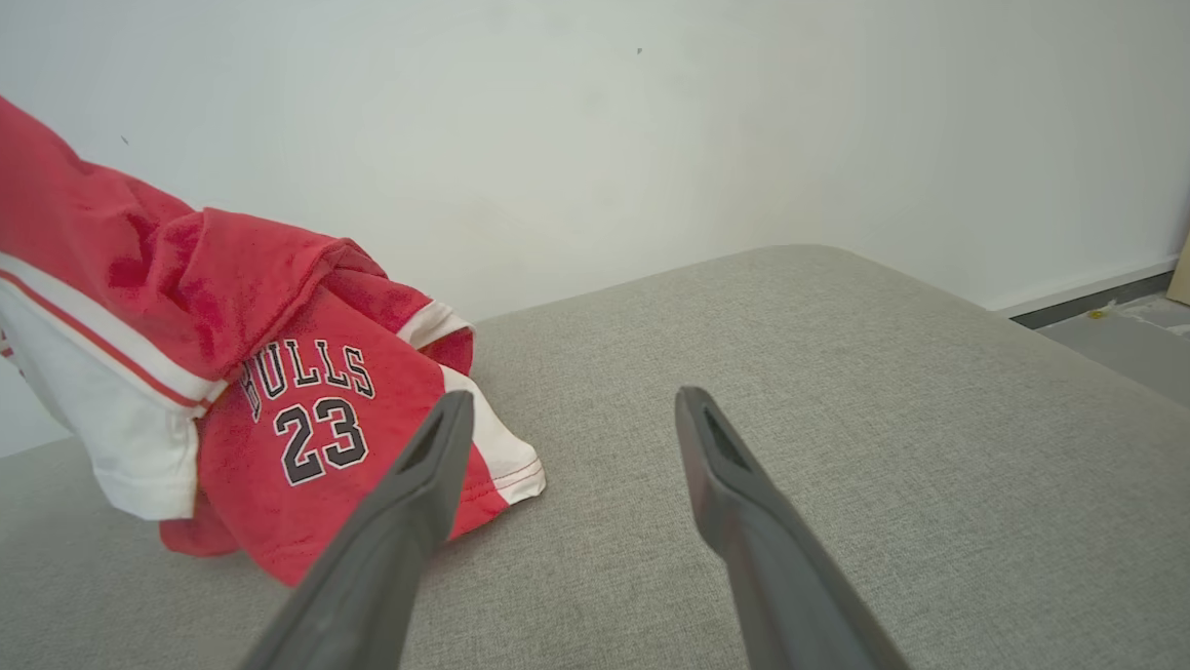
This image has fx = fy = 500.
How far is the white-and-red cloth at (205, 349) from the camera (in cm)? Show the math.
Physical size: about 13.7 cm
Edges: (134, 513), (263, 220)
Apparent size = sqrt((263 - 134)^2 + (513 - 220)^2) = 320 px
Distance = focal length * physical size / apparent size = 500 * 13.7 / 320 = 21.4 cm
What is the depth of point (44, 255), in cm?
18.1
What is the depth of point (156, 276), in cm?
19.4
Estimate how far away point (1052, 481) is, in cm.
20.4
